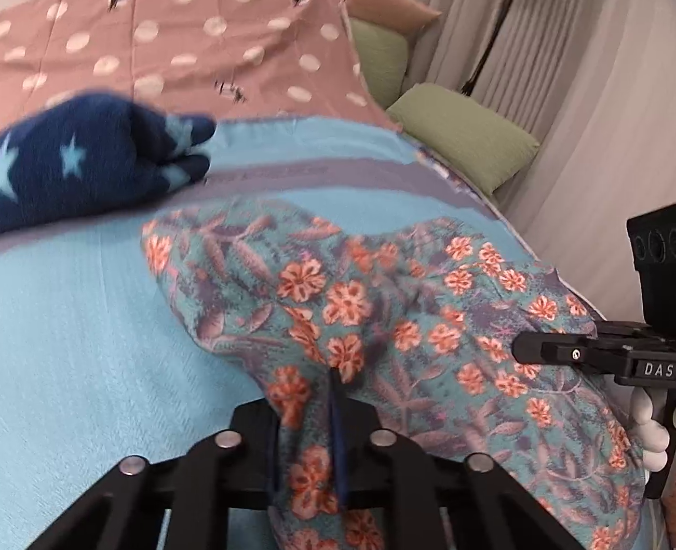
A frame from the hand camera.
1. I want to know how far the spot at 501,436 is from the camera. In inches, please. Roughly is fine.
~5 inches
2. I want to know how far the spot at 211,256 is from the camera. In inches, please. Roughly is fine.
~5 inches
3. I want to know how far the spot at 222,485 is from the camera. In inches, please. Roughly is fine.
~2 inches
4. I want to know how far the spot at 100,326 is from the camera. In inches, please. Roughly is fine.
~5 inches
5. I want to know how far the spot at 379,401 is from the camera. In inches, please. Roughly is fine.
~5 inches
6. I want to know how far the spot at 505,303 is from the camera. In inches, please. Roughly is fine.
~7 inches
